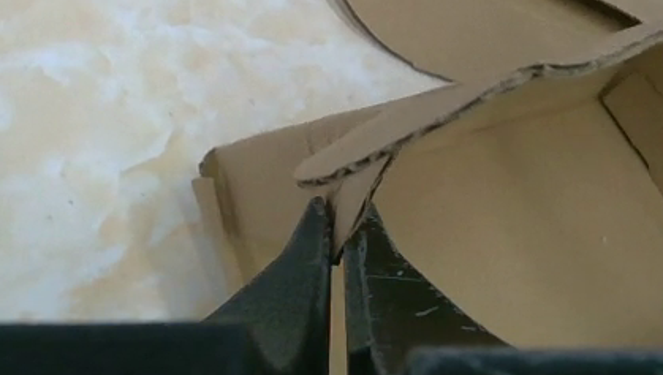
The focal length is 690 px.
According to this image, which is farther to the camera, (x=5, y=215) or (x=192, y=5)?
(x=192, y=5)

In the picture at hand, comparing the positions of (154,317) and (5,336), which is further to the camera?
(154,317)

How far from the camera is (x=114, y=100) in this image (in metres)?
0.251

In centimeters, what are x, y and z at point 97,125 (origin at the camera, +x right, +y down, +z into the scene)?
(-8.4, -2.2, 24.5)

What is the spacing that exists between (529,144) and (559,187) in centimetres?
2.2

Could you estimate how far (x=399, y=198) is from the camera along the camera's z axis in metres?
0.264

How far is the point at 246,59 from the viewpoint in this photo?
0.276 m

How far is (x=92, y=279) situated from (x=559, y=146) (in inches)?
7.73

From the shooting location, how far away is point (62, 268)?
0.727ft

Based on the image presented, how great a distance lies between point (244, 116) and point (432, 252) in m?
0.089

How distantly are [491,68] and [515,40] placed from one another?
0.025m

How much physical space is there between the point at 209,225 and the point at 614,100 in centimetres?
18.7

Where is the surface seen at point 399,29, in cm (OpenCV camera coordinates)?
(3.0, -7.1, 30.1)

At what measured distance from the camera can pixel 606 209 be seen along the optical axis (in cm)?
29.0

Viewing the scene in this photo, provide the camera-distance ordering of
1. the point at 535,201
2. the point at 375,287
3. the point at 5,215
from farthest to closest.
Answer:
the point at 535,201
the point at 5,215
the point at 375,287

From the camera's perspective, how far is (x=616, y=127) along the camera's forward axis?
1.007ft

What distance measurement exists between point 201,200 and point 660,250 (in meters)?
0.193

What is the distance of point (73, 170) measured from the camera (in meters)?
0.236

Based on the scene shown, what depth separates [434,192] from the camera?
271 millimetres

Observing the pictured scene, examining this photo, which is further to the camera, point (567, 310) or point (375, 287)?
point (567, 310)

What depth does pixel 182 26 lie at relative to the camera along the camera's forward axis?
0.897 ft

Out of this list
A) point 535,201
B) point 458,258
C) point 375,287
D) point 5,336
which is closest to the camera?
point 5,336

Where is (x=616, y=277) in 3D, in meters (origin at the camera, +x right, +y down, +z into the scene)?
(0.116, 0.036, 0.281)
